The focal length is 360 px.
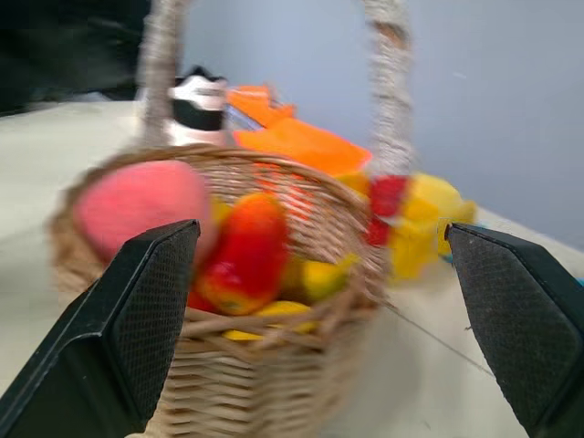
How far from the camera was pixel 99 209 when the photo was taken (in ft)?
0.59

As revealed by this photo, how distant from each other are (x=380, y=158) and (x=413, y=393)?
17.3cm

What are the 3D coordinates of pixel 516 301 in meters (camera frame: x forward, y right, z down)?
(0.071, 0.045, 0.016)

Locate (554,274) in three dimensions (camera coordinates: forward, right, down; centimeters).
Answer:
(6.7, 5.0, 1.0)

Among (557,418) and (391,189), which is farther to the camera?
(391,189)

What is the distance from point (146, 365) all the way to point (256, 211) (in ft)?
0.58

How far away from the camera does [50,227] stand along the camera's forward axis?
0.18 metres

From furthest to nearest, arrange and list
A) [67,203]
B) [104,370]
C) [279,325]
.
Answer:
[67,203] > [279,325] > [104,370]

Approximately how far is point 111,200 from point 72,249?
0.100 ft

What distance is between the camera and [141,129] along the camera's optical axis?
0.25 m

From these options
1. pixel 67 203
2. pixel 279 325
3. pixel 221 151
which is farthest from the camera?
pixel 221 151

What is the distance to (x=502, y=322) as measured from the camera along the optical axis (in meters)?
0.07

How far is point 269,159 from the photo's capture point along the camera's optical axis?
294 millimetres

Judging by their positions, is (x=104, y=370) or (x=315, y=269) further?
(x=315, y=269)

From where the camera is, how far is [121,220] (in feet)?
0.58

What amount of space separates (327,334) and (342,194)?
13.9 centimetres

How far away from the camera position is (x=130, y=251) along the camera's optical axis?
0.240 feet

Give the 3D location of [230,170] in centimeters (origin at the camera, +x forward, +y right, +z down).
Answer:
(30.3, -4.8, -4.1)

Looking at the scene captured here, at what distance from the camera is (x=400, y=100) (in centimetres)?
14.7

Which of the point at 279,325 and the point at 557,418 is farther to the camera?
the point at 279,325

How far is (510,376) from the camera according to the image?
72 millimetres

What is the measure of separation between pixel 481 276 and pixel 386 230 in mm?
76

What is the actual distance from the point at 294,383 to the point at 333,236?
0.465 feet
